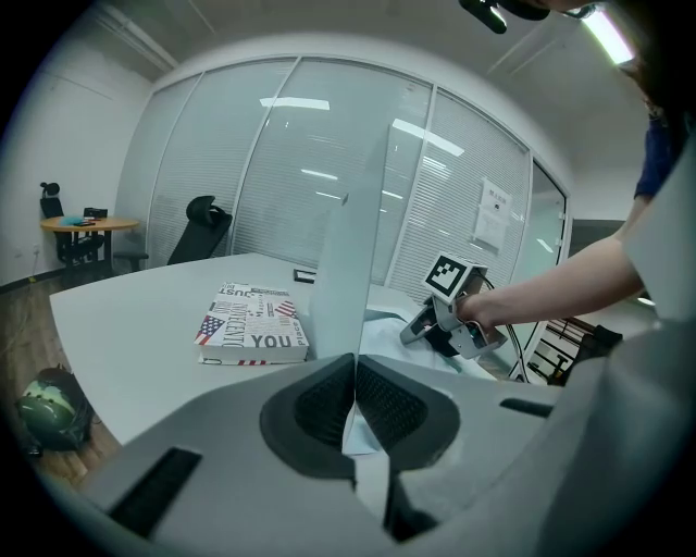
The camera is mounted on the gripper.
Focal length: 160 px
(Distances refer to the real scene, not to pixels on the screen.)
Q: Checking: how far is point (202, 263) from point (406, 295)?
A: 40.2 inches
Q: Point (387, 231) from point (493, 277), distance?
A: 38.0 inches
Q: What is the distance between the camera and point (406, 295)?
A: 37.2 inches
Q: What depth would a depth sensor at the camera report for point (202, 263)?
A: 20.5 inches
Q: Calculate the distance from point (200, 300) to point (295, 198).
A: 32.0 inches
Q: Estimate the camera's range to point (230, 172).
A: 33.5 inches
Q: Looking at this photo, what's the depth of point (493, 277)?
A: 42.4 inches
